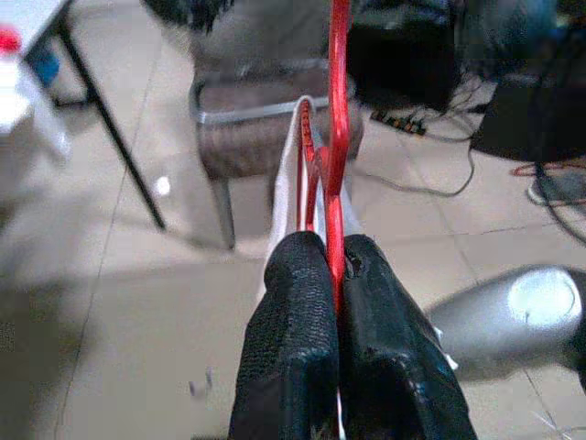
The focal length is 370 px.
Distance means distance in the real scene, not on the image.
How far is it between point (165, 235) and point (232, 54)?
60.1 cm

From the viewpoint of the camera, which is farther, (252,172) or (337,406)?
(252,172)

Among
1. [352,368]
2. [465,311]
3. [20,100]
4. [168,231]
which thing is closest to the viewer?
[352,368]

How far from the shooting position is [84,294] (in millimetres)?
1048

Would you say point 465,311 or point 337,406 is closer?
point 337,406

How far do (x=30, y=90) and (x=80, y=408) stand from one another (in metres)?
0.745

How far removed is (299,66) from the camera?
1025 mm

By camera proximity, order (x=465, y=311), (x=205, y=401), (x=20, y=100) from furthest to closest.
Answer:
(x=205, y=401), (x=20, y=100), (x=465, y=311)

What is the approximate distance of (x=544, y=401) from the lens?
892mm

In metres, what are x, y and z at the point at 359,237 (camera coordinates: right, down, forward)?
(0.014, 0.004, 0.084)

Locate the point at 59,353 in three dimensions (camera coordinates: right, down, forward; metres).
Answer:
(-0.614, 0.343, 0.949)

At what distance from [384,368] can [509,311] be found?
321mm

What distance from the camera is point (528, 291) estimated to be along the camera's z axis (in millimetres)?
323

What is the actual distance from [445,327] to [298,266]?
33.3 centimetres

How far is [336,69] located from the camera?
71 millimetres

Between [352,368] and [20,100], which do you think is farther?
[20,100]

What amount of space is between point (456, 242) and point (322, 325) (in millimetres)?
1180

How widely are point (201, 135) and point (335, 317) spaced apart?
897 millimetres

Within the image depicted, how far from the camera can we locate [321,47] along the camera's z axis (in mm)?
945

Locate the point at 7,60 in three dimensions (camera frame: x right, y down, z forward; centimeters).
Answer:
(-39.9, -22.0, 50.8)

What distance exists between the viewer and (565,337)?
11.91 inches

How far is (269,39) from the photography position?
0.885 meters

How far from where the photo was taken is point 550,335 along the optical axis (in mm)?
306
